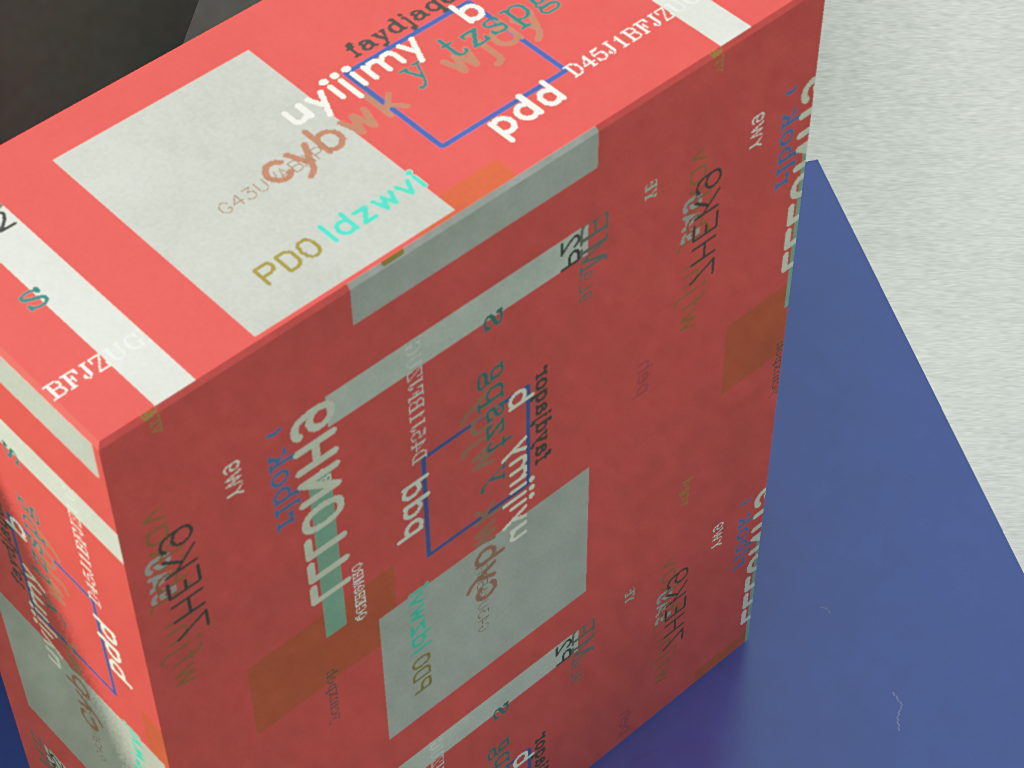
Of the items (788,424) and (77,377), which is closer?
(77,377)

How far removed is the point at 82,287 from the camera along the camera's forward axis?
0.350 metres

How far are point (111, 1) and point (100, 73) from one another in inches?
0.80

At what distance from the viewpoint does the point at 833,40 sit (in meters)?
2.122

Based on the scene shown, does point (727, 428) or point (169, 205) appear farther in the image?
point (727, 428)

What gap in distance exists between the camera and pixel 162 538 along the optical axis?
1.159 feet

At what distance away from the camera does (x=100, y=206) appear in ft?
1.188

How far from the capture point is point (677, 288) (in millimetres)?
423

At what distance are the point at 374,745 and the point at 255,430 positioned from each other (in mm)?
109

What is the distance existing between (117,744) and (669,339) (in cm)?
12.6

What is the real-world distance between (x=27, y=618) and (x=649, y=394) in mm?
124

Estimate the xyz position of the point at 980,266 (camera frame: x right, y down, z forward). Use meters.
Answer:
(0.395, -0.099, 1.927)

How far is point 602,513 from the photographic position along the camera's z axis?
45.4cm

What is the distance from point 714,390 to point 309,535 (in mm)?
108

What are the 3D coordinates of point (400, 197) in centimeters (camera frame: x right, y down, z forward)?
(-1.8, -3.0, 36.3)

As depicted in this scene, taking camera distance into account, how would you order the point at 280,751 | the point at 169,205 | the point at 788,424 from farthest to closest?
1. the point at 788,424
2. the point at 280,751
3. the point at 169,205

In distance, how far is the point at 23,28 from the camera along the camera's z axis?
1.793 feet

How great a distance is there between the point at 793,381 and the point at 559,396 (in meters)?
0.197

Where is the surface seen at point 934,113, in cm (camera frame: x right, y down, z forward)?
(38.0, -24.3, 205.5)

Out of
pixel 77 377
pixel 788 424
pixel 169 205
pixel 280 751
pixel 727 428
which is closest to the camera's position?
pixel 77 377

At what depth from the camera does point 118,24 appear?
0.624 m

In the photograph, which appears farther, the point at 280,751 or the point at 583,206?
the point at 280,751

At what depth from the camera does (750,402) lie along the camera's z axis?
18.60 inches
